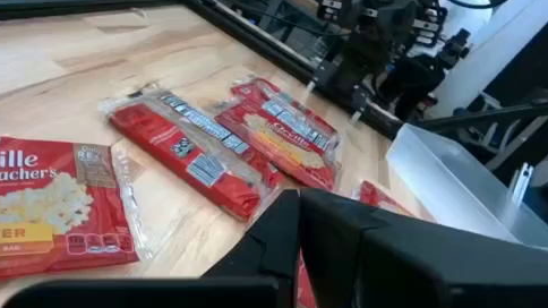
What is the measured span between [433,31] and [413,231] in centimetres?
59.8

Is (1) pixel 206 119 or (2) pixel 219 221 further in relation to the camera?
(1) pixel 206 119

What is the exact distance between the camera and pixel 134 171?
1.037 ft

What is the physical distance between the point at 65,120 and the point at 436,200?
515 millimetres

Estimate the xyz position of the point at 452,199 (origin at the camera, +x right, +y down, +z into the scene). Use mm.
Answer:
(263, 67, 549)

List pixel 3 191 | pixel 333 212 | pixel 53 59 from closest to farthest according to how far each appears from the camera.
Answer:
pixel 333 212, pixel 3 191, pixel 53 59

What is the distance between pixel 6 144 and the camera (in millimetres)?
261

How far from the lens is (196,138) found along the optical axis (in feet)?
1.28

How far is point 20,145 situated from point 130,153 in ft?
0.29

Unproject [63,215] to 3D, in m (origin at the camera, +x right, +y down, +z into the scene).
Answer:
(-0.144, 0.042, 0.247)

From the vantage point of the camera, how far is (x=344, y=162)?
1.884 ft

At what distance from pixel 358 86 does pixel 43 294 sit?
0.76m

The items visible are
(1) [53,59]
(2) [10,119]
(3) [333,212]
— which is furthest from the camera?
(1) [53,59]

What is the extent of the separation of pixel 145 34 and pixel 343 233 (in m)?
0.57

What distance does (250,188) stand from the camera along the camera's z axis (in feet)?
1.24

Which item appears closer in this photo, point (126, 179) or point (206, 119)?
point (126, 179)

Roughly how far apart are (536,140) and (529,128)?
0.03 metres

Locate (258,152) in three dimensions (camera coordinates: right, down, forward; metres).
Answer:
(-0.018, -0.002, 0.432)

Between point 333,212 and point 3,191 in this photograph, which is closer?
point 333,212

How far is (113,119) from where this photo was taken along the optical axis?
1.147ft

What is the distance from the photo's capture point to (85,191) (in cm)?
27.2

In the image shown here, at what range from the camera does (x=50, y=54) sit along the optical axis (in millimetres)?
385

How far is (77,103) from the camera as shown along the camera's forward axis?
34.5 centimetres
